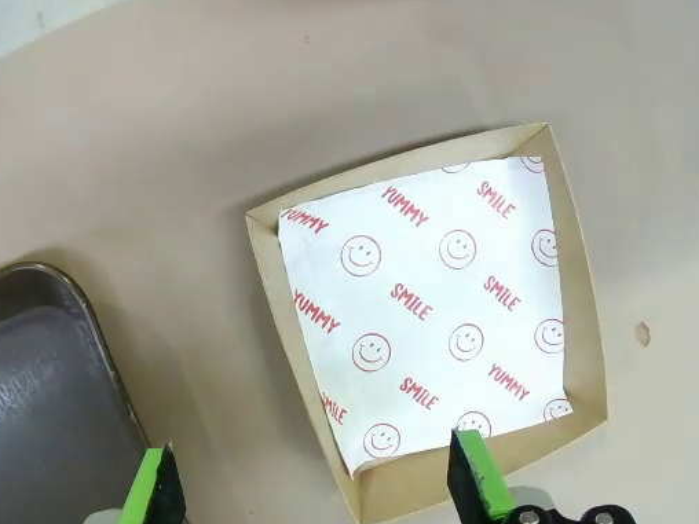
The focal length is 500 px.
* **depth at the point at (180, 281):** 211mm
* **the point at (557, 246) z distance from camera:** 216mm
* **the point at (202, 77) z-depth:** 207mm
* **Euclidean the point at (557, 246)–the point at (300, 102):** 133mm
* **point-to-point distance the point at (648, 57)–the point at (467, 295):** 190mm
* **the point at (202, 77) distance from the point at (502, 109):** 142mm
